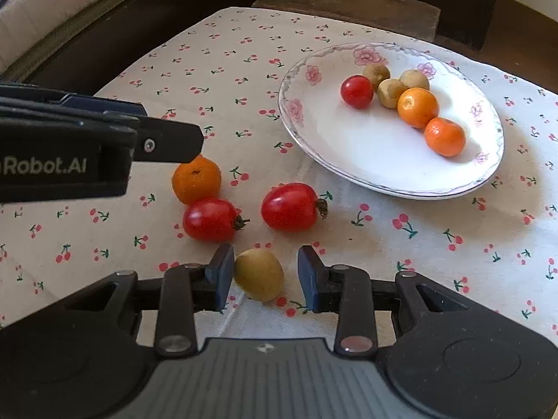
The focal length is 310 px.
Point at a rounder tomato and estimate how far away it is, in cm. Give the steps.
Location: (291, 207)
Opposite edges: (260, 207), (317, 207)
Size in pixels = 317 - 260 = 57 px
Actual size ≈ 3.5 cm
Depth = focal length · actual size / size in pixels = 310 · 3.5 / 57 = 19.0 cm
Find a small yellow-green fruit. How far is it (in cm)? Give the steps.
Location: (259, 275)
Opposite edges: (238, 286), (281, 264)
Size in pixels = √((281 - 238)² + (286 - 264)²) = 48 px
Actual size ≈ 2.2 cm
Depth = focal length · actual size / size in pixels = 310 · 2.2 / 48 = 14.2 cm
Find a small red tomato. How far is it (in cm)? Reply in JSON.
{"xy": [356, 91], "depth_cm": 24.1}
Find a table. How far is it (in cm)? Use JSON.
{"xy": [449, 265], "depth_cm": 16.8}
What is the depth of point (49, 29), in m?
0.262
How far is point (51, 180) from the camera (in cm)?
6.2
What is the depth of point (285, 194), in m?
0.185
